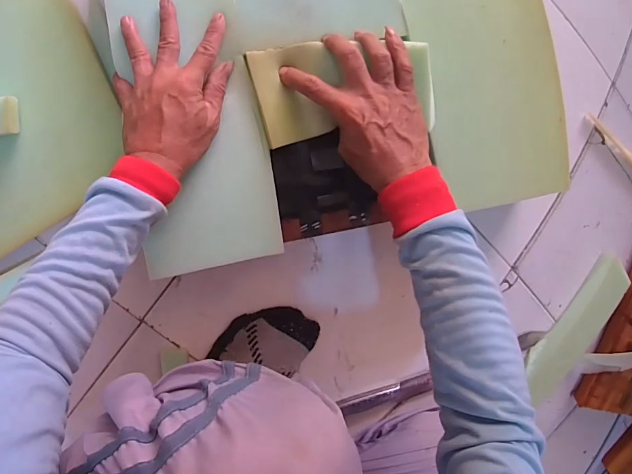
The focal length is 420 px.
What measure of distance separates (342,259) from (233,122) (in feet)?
0.81

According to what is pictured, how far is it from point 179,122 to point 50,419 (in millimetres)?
276

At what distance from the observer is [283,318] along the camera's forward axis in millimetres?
553

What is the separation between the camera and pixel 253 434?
17.4 centimetres

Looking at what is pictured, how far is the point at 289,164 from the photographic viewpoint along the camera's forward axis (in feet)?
1.55

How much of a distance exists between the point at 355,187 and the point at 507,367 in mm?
261

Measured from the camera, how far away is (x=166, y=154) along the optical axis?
0.35 meters

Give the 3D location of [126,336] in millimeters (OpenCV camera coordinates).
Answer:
(-264, 146, 540)

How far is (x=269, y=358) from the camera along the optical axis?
53.7 centimetres

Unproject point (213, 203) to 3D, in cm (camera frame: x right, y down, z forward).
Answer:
(-10.3, -3.4, 41.5)

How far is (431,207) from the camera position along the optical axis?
0.37 m

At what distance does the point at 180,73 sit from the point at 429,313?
317 millimetres

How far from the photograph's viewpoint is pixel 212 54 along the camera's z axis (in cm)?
37.6

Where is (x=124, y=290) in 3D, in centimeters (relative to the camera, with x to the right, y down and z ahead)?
(-26.3, 7.7, 53.6)

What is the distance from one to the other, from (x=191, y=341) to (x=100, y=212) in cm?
28.3

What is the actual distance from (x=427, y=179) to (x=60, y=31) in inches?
18.75

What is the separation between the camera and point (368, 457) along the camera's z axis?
49.5cm

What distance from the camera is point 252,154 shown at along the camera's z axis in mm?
415
